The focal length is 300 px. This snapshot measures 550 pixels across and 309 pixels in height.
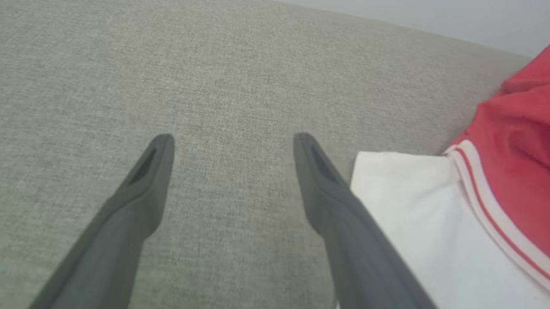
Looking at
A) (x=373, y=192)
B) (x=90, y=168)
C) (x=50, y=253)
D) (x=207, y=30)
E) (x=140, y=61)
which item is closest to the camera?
(x=50, y=253)

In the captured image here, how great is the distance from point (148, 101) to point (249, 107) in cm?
5.7

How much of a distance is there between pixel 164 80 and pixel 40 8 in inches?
5.16

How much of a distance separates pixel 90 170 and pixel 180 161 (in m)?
0.039

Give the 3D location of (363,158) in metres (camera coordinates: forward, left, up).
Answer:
(0.156, -0.043, -0.002)

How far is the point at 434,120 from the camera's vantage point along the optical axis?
20.7cm

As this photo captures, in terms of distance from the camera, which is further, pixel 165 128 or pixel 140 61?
pixel 140 61

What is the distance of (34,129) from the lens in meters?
0.130

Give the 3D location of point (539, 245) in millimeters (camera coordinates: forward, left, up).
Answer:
(151, -122, -42)

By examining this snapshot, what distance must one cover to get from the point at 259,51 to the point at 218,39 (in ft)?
0.108

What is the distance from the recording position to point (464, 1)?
1.587ft

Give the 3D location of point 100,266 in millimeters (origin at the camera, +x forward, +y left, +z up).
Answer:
(60, 36, -23)

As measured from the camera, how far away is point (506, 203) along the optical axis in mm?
160

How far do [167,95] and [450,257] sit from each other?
0.519ft

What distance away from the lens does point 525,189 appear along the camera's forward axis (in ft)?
0.562

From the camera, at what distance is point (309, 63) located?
0.221 m

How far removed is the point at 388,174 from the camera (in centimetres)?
15.4

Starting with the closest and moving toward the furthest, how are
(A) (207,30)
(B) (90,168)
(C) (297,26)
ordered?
(B) (90,168), (A) (207,30), (C) (297,26)

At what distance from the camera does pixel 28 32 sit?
17.4cm

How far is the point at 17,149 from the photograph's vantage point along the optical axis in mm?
122

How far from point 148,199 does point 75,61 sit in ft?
0.466

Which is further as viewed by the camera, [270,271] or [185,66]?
[185,66]

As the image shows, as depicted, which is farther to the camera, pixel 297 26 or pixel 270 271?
pixel 297 26
